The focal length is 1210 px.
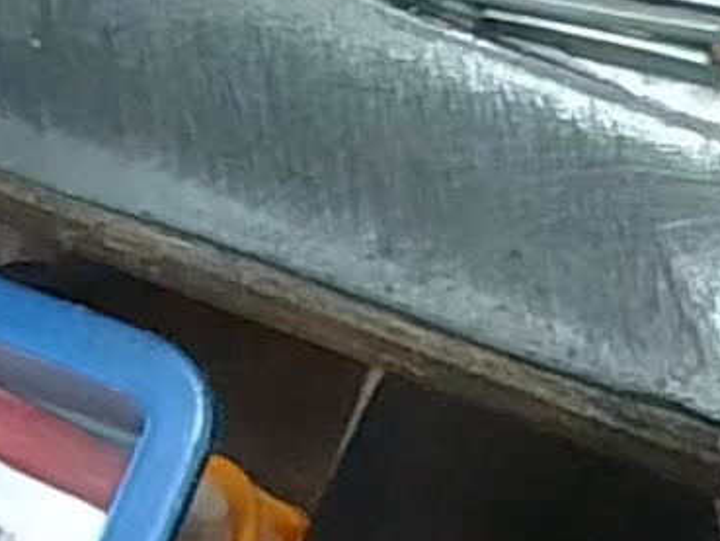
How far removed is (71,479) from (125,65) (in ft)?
0.459

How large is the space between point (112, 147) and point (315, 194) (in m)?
0.040

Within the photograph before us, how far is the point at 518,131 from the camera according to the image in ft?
0.780

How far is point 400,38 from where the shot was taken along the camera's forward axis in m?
0.243

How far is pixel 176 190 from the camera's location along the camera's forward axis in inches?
9.28

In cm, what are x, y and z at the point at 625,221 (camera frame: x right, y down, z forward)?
(5.2, -1.0, 23.3)

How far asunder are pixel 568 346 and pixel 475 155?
0.139 ft

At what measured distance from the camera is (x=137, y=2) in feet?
0.814

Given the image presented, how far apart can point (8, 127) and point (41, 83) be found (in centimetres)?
1.1

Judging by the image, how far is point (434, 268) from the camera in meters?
0.231

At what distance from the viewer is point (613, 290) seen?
0.751 feet

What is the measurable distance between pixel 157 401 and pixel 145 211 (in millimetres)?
58

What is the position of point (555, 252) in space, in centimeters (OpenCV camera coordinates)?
(3.8, -0.3, 23.2)

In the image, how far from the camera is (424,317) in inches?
8.97

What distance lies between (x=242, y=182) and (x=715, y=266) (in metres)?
0.093

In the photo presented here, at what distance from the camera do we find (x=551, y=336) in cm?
22.6

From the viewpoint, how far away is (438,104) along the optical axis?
0.787 ft

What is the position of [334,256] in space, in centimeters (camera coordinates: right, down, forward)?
(-0.5, -0.3, 23.2)
